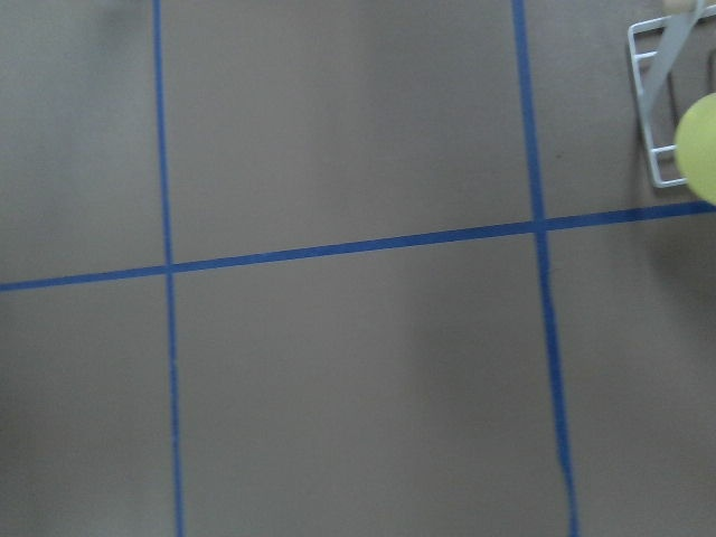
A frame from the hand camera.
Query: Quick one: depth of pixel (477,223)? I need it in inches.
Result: 18.0 in
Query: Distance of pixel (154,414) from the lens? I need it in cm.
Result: 57.1 cm
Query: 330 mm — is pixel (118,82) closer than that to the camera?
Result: no
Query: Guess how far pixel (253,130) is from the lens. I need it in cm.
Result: 54.8 cm
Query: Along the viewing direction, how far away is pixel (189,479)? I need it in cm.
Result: 55.0 cm
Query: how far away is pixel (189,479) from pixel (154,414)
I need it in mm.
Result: 80 mm
